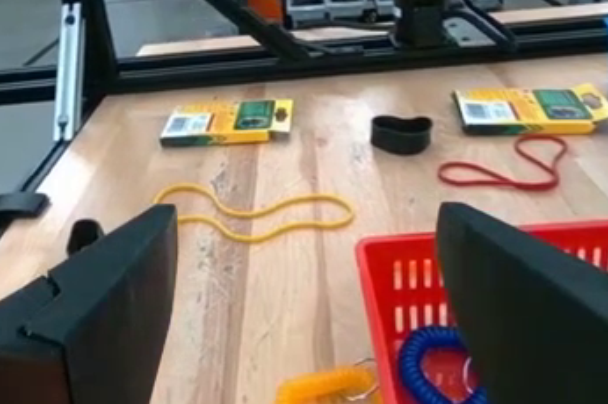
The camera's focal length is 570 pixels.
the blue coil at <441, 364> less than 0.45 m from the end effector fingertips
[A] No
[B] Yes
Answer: B
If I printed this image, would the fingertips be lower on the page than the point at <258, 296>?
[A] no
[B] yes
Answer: A
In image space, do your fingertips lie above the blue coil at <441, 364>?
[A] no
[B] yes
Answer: B
